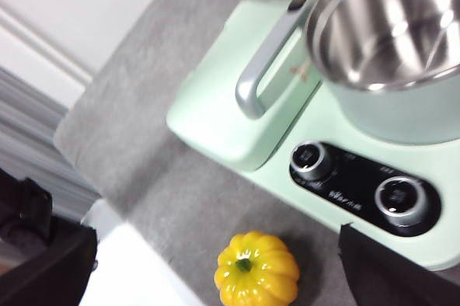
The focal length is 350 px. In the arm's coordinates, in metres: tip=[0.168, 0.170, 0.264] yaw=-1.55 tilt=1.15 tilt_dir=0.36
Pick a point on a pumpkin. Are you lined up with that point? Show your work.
Pumpkin: at (258, 276)
Going straight down, the gripper lands: below the picture
Error right in the picture ~ -0.090 m
Error up in the picture ~ 0.056 m
Picture right, in the arm's axes = (cos(yaw), sin(yaw)) = (cos(-1.55), sin(-1.55)) = (0.021, -1.000)
Picture up, in the arm's axes = (-sin(yaw), cos(yaw)) = (1.000, 0.021)
Move = error right * picture right + error up * picture up = -0.090 * (0.021, -1.000) + 0.056 * (1.000, 0.021) = (0.054, 0.091) m
Target = tip + move = (0.168, 0.170) + (0.054, 0.091) = (0.222, 0.261) m
Length of the move = sqrt(0.054**2 + 0.091**2) = 0.106 m
Lined up (within 0.02 m)? 0.106 >= 0.02, so no
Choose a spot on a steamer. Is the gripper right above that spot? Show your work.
Steamer: at (405, 112)
Going straight down, the gripper lands: below the picture
Error right in the picture ~ 0.070 m
Error up in the picture ~ 0.126 m
Picture right, in the arm's axes = (cos(yaw), sin(yaw)) = (cos(-1.55), sin(-1.55)) = (0.021, -1.000)
Picture up, in the arm's axes = (-sin(yaw), cos(yaw)) = (1.000, 0.021)
Move = error right * picture right + error up * picture up = 0.070 * (0.021, -1.000) + 0.126 * (1.000, 0.021) = (0.127, -0.067) m
Target = tip + move = (0.168, 0.170) + (0.127, -0.067) = (0.295, 0.103) m
Length of the move = sqrt(0.127**2 + (-0.067)**2) = 0.144 m
Lined up (within 0.02 m)? 0.144 >= 0.02, so no
